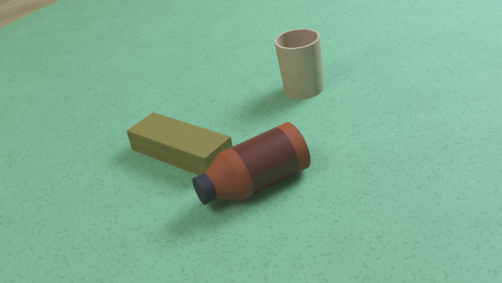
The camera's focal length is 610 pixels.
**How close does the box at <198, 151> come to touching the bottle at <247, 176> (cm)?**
2.0 cm

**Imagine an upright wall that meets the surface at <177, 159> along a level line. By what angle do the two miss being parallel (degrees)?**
0 degrees

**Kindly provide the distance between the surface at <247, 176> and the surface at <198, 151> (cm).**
8.9 cm

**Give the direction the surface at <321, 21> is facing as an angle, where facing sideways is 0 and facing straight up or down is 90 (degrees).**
90 degrees

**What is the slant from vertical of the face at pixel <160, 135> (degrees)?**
90 degrees

